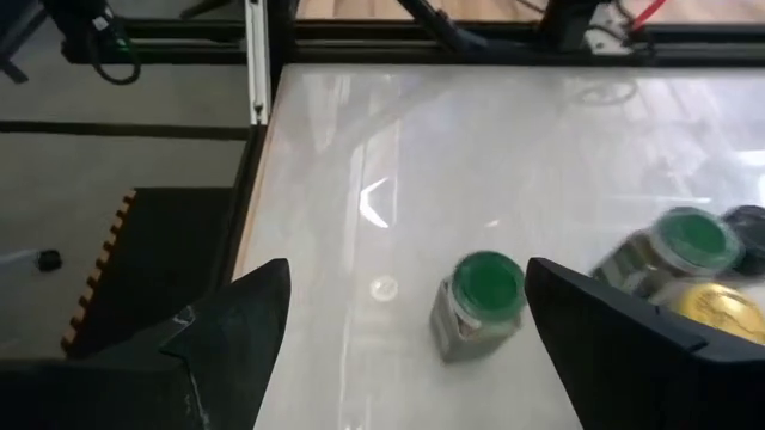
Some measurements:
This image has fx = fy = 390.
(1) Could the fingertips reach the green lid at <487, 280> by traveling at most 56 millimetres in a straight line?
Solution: No.
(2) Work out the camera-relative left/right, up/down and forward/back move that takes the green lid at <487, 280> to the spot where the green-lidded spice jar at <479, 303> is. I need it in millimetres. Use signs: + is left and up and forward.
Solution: [6, -12, -8]
